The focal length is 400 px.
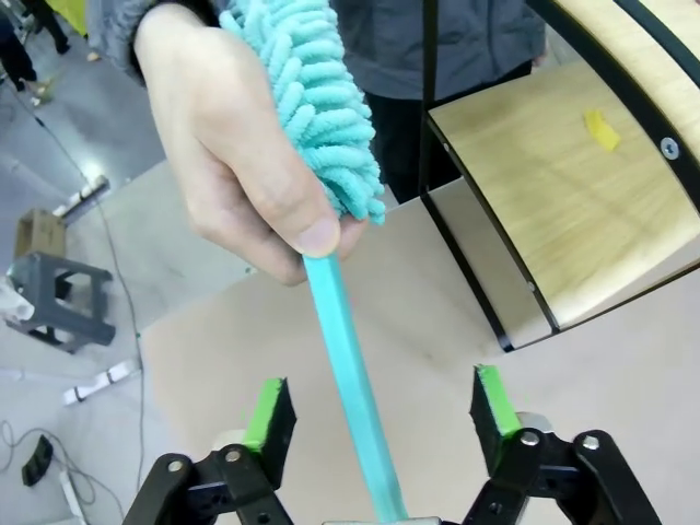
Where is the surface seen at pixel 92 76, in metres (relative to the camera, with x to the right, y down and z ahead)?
(-1.755, -1.290, 2.011)

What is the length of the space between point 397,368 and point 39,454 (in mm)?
1947

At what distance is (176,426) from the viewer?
0.419 m

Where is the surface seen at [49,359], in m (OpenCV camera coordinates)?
(-1.453, 0.426, 1.456)

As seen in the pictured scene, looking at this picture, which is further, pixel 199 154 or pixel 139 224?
pixel 139 224

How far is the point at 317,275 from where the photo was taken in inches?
5.36

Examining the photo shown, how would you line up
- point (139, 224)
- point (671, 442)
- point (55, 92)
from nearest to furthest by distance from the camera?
point (671, 442), point (139, 224), point (55, 92)

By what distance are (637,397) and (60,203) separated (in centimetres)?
236.7

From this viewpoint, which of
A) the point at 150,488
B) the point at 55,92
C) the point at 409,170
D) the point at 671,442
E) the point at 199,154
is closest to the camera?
the point at 150,488

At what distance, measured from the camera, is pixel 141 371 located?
1378 mm

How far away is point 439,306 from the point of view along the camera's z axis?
423 millimetres

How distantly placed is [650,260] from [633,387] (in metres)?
0.206

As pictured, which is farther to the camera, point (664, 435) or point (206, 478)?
point (664, 435)

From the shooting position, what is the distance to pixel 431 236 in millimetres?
447

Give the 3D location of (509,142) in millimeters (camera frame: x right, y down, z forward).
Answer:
(122, -101, 290)

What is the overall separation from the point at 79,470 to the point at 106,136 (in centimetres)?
169.5

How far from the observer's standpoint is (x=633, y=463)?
0.338m

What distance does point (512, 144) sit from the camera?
0.289m

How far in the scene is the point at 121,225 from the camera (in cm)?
159.9

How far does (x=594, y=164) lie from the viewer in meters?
0.276

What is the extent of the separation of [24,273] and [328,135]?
160.0 centimetres

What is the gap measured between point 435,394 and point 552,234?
213mm

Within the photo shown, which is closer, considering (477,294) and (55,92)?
(477,294)
